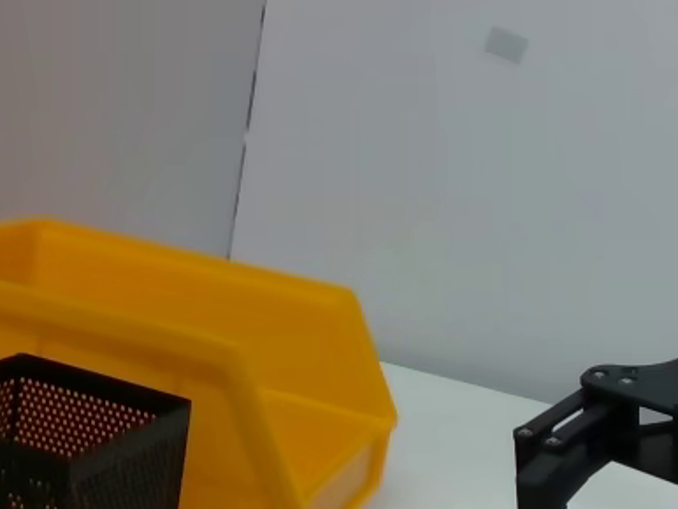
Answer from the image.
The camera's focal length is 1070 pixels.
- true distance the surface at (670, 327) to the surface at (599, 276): 6.7 cm
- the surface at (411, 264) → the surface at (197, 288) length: 35.0 cm
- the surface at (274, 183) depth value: 89.4 cm
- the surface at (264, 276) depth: 54.3 cm
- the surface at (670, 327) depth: 83.1 cm
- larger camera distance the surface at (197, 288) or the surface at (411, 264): the surface at (411, 264)
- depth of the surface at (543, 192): 83.9 cm
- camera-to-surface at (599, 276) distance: 83.8 cm
